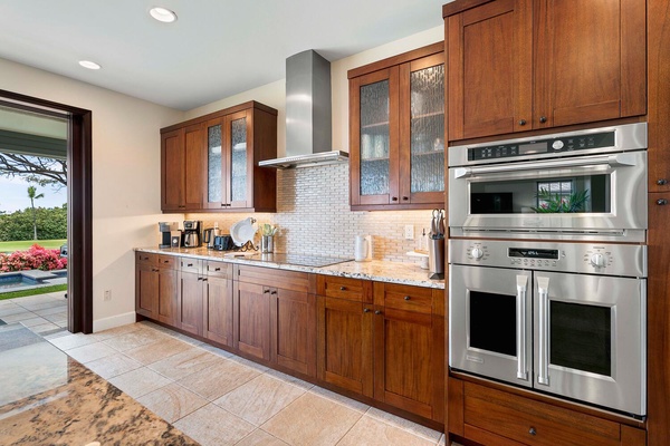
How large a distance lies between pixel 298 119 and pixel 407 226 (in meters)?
1.40

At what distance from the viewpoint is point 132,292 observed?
13.2ft

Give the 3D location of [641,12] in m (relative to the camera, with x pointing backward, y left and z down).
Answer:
(-1.39, -1.31, -0.90)

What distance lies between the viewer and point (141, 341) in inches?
135

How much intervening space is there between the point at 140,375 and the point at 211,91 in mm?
3061

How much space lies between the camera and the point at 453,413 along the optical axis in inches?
72.3

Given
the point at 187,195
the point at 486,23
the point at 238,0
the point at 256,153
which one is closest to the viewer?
the point at 486,23

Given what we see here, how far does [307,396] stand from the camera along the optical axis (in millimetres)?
2387

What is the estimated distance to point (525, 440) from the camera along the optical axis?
5.33 ft

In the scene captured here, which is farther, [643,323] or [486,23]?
[486,23]

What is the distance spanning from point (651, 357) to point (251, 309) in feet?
8.37

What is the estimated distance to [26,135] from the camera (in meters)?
3.50

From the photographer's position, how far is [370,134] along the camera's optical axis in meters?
2.55

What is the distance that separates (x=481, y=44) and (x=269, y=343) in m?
2.59

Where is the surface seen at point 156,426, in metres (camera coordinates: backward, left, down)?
(-0.64, 0.35, 0.40)

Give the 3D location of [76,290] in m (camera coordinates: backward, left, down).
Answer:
(-3.61, 2.88, 0.75)

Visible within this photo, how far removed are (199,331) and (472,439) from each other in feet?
8.67

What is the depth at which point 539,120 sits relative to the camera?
1.60m

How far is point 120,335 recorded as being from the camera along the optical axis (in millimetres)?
3605

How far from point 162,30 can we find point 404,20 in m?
1.91

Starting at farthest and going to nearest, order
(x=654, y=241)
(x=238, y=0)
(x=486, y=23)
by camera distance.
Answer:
1. (x=238, y=0)
2. (x=486, y=23)
3. (x=654, y=241)

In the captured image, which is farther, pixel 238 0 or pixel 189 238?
pixel 189 238

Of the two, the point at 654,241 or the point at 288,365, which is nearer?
the point at 654,241
